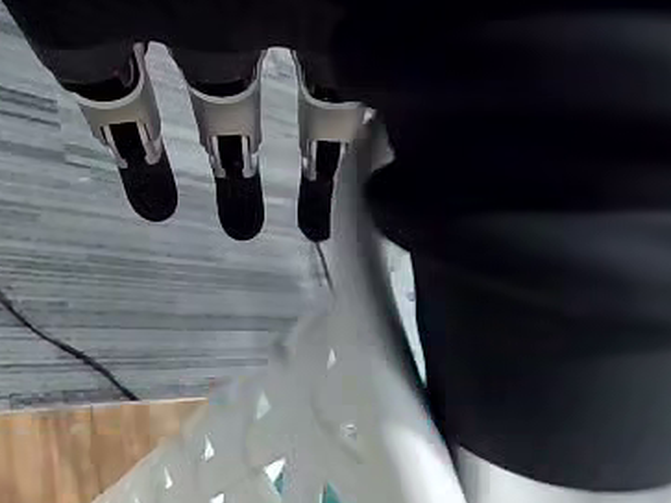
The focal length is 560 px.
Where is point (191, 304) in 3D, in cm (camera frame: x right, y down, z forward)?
(-19.0, 7.0, 71.5)

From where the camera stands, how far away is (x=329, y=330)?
0.073 m

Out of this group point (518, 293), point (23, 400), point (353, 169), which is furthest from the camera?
point (23, 400)

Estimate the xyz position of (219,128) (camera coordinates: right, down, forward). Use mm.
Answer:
(-30, -30, 142)

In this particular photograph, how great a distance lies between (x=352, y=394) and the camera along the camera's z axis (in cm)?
6.8

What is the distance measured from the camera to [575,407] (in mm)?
54

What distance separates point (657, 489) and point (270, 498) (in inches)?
2.03

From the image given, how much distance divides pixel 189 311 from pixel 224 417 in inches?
25.16

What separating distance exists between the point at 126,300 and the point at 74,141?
0.224 m

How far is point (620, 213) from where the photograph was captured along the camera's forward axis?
48 mm

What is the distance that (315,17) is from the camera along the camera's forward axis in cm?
6.4

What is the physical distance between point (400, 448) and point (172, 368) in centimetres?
64.2

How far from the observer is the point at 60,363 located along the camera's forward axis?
58.3 cm

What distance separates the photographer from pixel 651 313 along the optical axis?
1.93 inches

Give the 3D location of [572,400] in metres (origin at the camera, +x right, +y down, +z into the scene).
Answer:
(0.023, 0.015, 0.054)

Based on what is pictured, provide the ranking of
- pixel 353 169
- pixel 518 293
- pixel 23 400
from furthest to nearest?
pixel 23 400 → pixel 353 169 → pixel 518 293

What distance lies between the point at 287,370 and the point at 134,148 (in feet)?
0.308

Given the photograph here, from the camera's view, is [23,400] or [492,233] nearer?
[492,233]

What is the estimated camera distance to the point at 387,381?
0.211ft

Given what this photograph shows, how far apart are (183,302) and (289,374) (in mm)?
661

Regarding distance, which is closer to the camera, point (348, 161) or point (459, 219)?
point (459, 219)

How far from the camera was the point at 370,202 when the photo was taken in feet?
0.210
